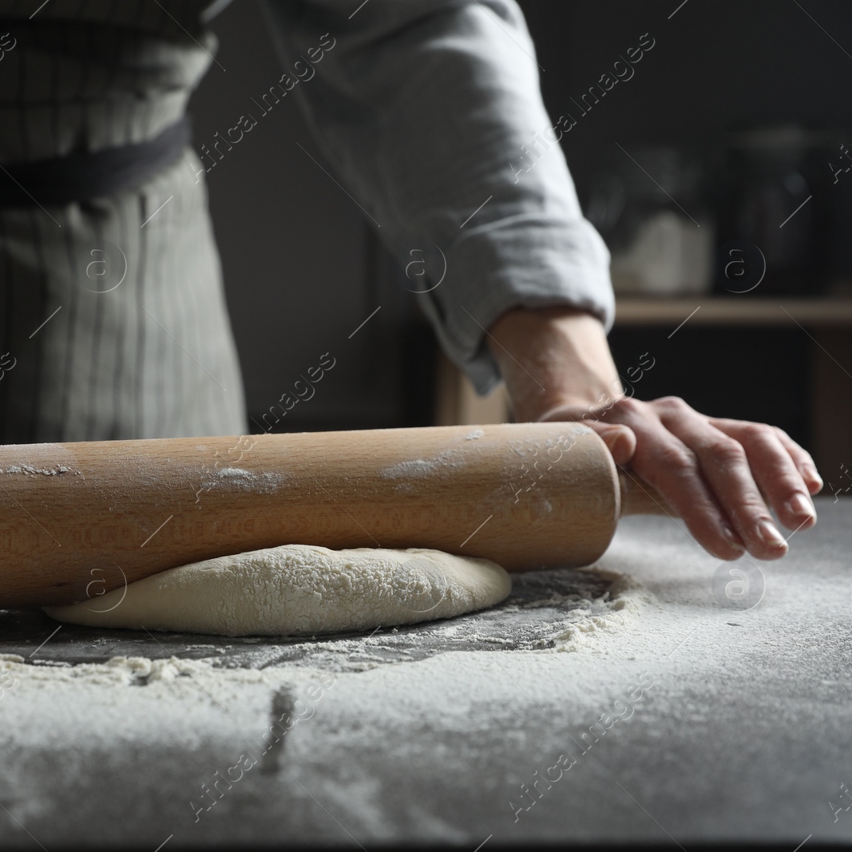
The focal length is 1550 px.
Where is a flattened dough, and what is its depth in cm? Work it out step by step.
Location: (298, 594)
Edges: (49, 609), (509, 579)
Apparent span = √((509 - 49)² + (609 - 579)²) = 461 px
Actual span ≈ 17.3 cm
Distance from the camera = focal length × actual span / apparent span = 1550 × 17.3 / 461 = 58.2 cm
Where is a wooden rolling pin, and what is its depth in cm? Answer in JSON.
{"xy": [244, 507], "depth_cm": 60.1}
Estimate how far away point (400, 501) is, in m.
0.616
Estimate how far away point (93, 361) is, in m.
0.866
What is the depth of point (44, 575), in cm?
58.2
